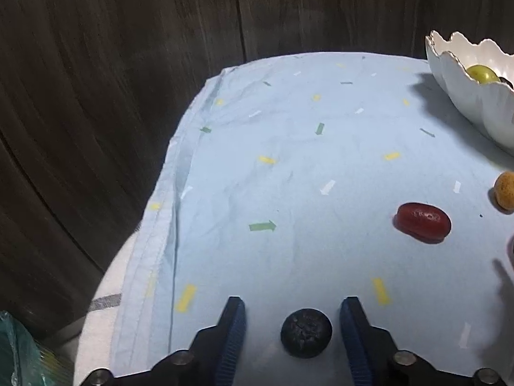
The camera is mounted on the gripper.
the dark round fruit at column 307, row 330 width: 0.9 in
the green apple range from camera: 8.7 in
